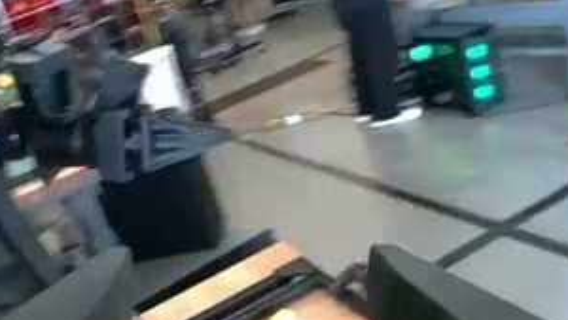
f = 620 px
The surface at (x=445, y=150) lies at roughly 3.47 meters from the camera.
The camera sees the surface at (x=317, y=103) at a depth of 4.75 meters.
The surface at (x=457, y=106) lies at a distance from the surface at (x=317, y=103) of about 1.17 meters.
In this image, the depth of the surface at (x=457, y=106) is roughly 3.90 meters.
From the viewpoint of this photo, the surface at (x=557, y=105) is 3.59 meters away.
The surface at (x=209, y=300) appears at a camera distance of 1.05 meters.
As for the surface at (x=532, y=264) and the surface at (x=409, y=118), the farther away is the surface at (x=409, y=118).
